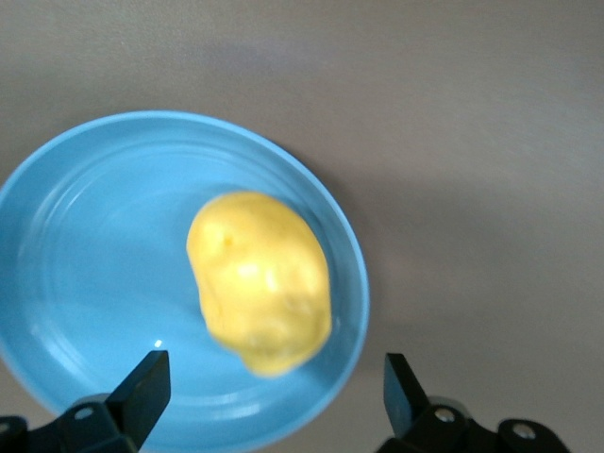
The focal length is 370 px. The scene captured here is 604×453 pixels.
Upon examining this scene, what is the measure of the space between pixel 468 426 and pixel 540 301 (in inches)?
5.77

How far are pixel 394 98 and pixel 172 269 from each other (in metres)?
0.146

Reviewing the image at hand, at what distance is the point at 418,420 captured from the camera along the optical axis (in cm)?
10.3

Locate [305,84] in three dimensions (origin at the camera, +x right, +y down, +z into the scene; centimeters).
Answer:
(0.0, -7.1, 18.0)

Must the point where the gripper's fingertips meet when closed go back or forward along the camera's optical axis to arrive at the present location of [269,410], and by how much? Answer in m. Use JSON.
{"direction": "forward", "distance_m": 0.051}

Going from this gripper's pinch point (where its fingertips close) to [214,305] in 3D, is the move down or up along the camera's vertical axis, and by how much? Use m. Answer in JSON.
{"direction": "up", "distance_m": 0.025}

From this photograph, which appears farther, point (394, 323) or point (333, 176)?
point (394, 323)

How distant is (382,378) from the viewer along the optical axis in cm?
22.6

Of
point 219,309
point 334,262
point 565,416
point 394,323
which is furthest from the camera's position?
point 565,416

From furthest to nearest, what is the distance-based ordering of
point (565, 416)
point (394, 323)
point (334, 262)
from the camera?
point (565, 416), point (394, 323), point (334, 262)

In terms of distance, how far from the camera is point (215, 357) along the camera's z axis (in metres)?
0.211

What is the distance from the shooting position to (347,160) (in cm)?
19.0

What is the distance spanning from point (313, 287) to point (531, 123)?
14.1cm

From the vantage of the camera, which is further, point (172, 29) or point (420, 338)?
point (420, 338)

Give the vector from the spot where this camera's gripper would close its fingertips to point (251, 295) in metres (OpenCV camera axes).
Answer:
(-0.012, -0.030, -0.004)

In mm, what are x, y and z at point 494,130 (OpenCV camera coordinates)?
(99, -50, 188)

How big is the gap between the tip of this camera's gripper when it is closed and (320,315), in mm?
27

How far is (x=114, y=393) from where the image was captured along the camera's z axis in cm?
11.6

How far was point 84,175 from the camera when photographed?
177mm

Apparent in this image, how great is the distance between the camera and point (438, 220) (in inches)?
7.87

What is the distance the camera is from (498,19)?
174 millimetres

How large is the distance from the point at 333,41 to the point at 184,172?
97 millimetres

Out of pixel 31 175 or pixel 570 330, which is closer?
pixel 31 175

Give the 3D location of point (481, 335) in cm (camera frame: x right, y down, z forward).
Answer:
(10.7, 6.5, 21.9)

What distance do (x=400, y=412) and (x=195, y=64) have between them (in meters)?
0.174

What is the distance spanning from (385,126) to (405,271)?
0.265 ft

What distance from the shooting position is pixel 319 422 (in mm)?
234
